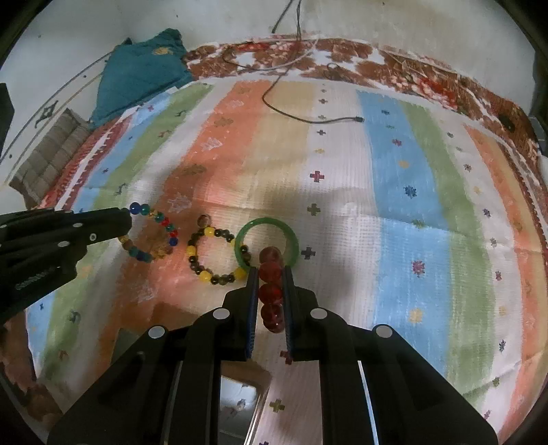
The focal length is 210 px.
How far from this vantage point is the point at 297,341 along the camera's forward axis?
0.067 metres

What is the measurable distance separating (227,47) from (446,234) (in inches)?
36.93

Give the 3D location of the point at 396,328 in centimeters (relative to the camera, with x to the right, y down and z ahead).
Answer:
(13.3, 11.2, 17.8)

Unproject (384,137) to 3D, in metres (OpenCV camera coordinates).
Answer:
(0.204, -0.160, 0.324)

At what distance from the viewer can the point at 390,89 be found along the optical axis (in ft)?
1.424

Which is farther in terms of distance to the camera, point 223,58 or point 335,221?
point 223,58

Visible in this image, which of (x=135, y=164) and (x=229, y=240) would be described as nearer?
(x=229, y=240)

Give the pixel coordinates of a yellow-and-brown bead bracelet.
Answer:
[214,255]

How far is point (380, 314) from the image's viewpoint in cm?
18.8

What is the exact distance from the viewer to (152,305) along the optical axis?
0.685ft

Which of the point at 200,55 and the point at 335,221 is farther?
the point at 200,55

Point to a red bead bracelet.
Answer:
[271,291]

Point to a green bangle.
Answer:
[267,240]

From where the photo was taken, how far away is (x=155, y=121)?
1.406 feet

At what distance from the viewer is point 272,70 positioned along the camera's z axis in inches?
19.87

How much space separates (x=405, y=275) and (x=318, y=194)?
15.1 cm

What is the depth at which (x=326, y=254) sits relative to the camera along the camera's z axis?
9.07 inches

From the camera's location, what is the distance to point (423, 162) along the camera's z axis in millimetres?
290

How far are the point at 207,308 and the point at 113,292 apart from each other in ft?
0.472

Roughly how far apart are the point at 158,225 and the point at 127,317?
13.7 centimetres
